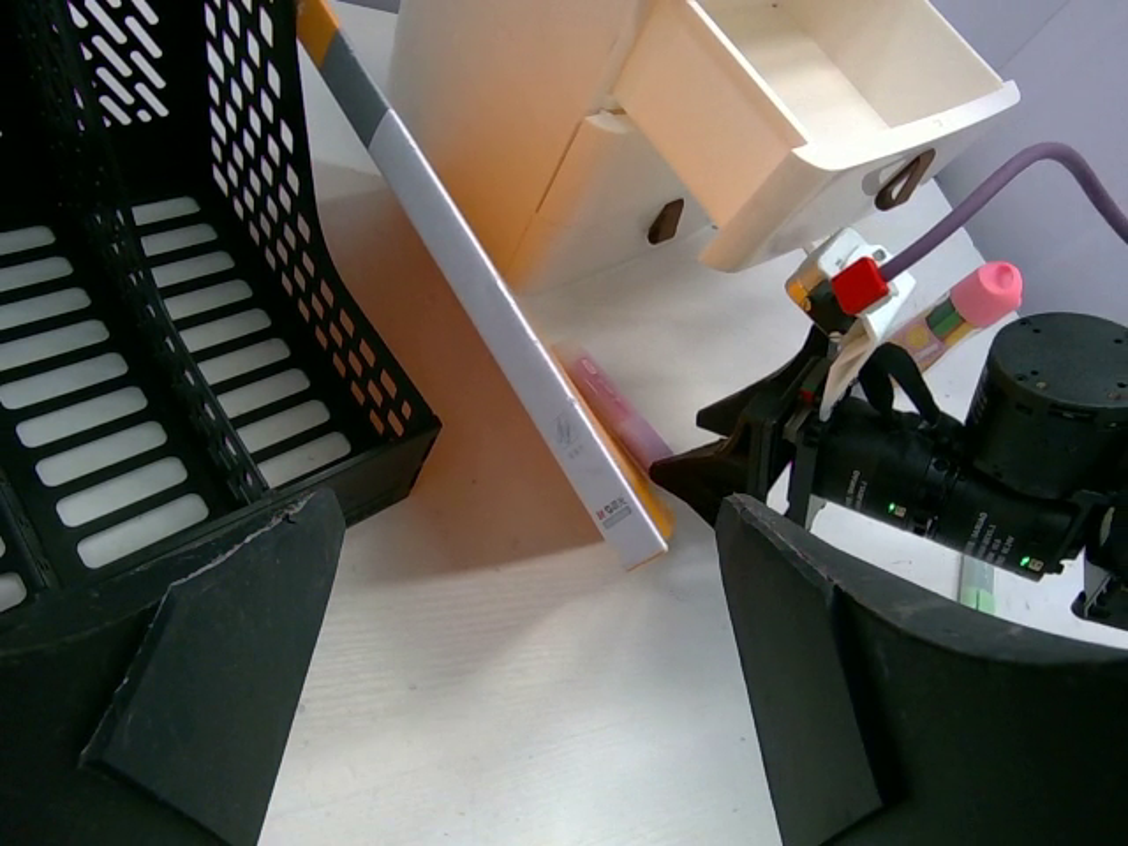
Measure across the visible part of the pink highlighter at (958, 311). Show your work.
Actual size ≈ 3.7 cm
Opposite edges: (947, 294), (973, 333)
Size in the image = sqrt((973 - 947)^2 + (333 - 294)^2) = 47 px
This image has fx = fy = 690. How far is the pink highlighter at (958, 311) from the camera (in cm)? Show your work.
Distance = focal length * actual size / size in the image = 690 * 3.7 / 47 = 54.3 cm
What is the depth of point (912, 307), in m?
0.689
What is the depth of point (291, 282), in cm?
38.9
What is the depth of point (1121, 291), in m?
0.729
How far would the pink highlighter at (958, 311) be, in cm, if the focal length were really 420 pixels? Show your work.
Distance = focal length * actual size / size in the image = 420 * 3.7 / 47 = 33.1 cm
